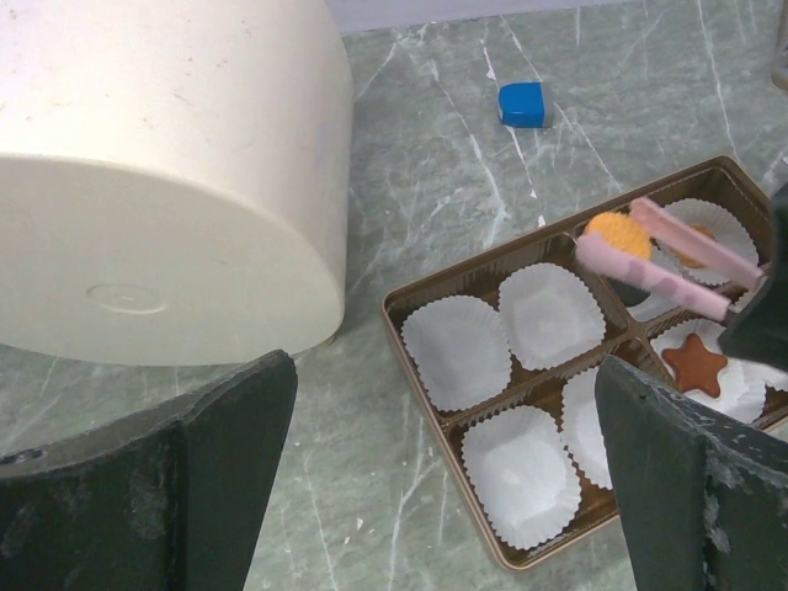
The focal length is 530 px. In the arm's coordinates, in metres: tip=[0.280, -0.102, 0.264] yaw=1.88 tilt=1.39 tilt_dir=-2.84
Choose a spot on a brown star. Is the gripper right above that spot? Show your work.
Brown star: at (696, 363)
Spot straight below the gripper: (435, 496)
Gap right in the picture: about 0.196 m
Gap up in the picture: about 0.097 m
Picture right, in the arm's axes = (cos(yaw), sin(yaw)) = (cos(1.88), sin(1.88)) = (-0.304, 0.953)
Picture up, in the arm's axes = (-sin(yaw), cos(yaw)) = (-0.953, -0.304)
Move = gap right * picture right + gap up * picture up = 0.196 * (-0.304, 0.953) + 0.097 * (-0.953, -0.304) = (-0.152, 0.157) m
New position = tip + move = (0.280, -0.102) + (-0.152, 0.157) = (0.128, 0.055) m
Length of the move = sqrt((-0.152)^2 + 0.157^2) = 0.219 m
Lined up (within 0.02 m)? 0.219 >= 0.02, so no
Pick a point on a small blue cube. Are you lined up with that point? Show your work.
Small blue cube: at (526, 107)
Spot straight below the gripper: (435, 496)
Gap right in the picture: about 0.073 m
Gap up in the picture: about 0.346 m
Picture right, in the arm's axes = (cos(yaw), sin(yaw)) = (cos(1.88), sin(1.88)) = (-0.304, 0.953)
Picture up, in the arm's axes = (-sin(yaw), cos(yaw)) = (-0.953, -0.304)
Move = gap right * picture right + gap up * picture up = 0.073 * (-0.304, 0.953) + 0.346 * (-0.953, -0.304) = (-0.352, -0.036) m
New position = tip + move = (0.280, -0.102) + (-0.352, -0.036) = (-0.072, -0.138) m
Length of the move = sqrt((-0.352)^2 + (-0.036)^2) = 0.354 m
Lined up (within 0.02 m)? 0.354 >= 0.02, so no
